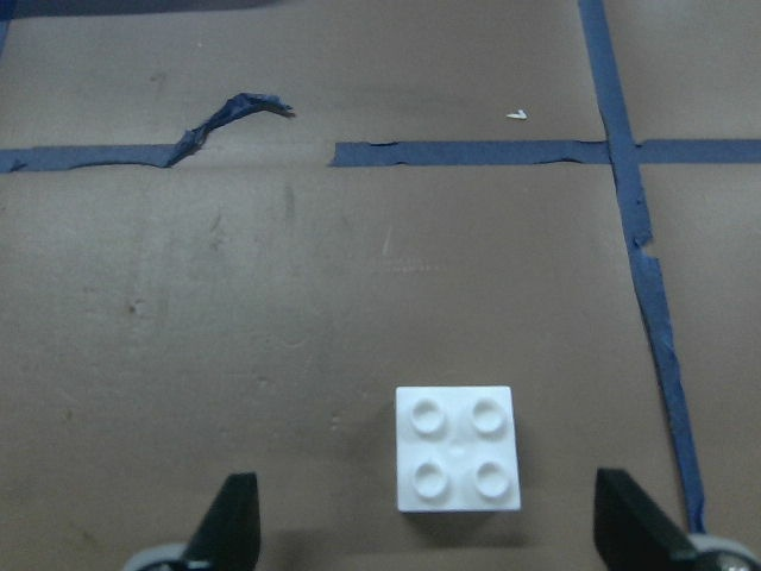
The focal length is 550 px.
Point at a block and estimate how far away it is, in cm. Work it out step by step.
Pixel: (456, 431)
Endpoints: (457, 387), (459, 511)
Apparent size = √((459 - 457)² + (511 - 387)²) = 124 px
Actual size ≈ 3.1 cm
Depth = focal length · actual size / apparent size = 550 · 3.1 / 124 = 13.8 cm
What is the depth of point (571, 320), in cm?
17.8
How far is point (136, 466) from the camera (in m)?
0.161
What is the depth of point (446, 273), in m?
0.183
